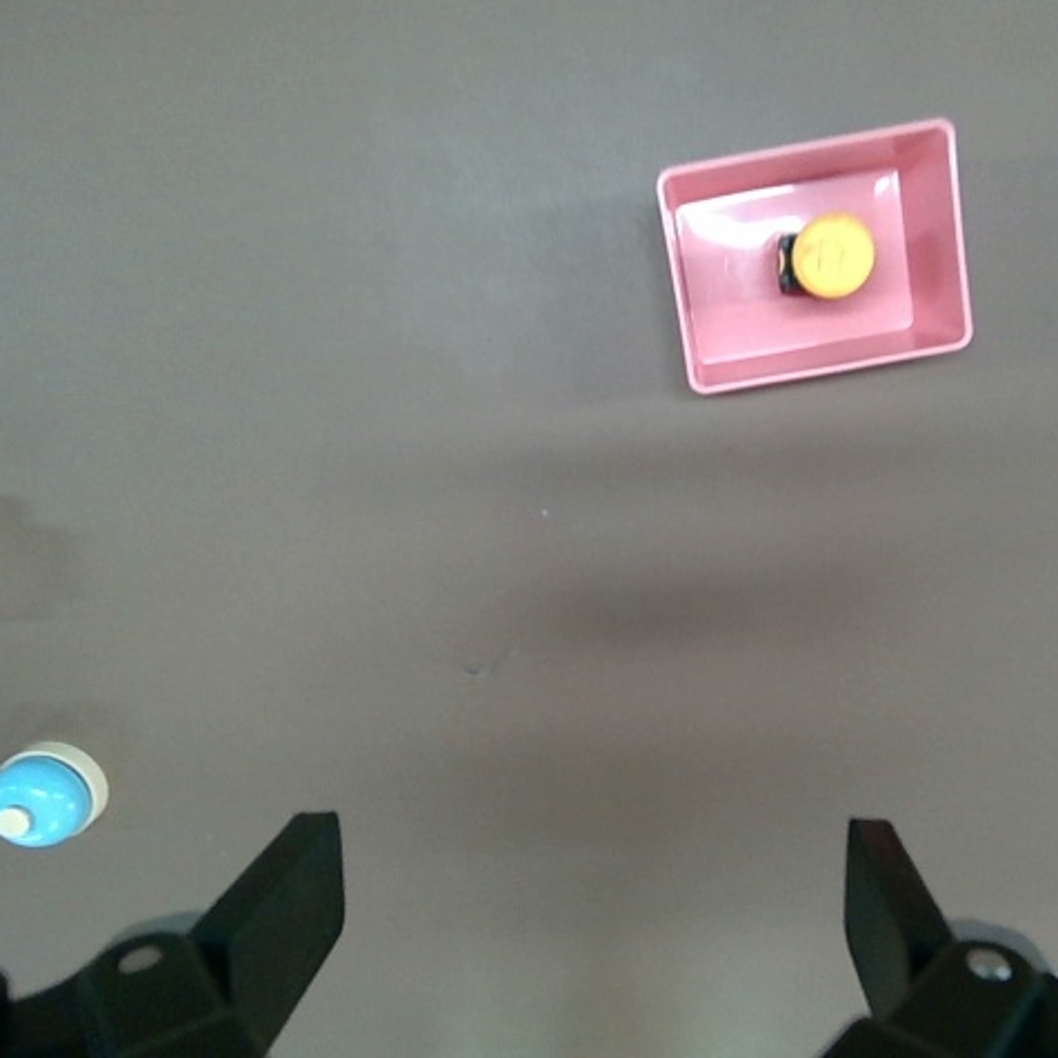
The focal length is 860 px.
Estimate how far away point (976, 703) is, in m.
0.553
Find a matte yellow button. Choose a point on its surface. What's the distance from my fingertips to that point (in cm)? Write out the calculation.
Where the fingertips would meet: pixel (602, 841), depth ≈ 16.4 cm
Matte yellow button: pixel (834, 252), depth ≈ 40.7 cm
Forward = object depth - fingertip depth = 40.7 - 16.4 = 24.3 cm
Right of the fingertips ≈ 9.4 cm
Down from the fingertips ≈ -19.1 cm
Straight-line distance = sqrt(forward^2 + right^2 + down^2) = sqrt(24.3^2 + 9.4^2 + (-19.1)^2) = 32.3 cm
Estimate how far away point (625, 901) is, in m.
0.585
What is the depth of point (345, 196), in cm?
47.4
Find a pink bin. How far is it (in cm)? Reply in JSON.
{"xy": [750, 334], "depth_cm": 49.5}
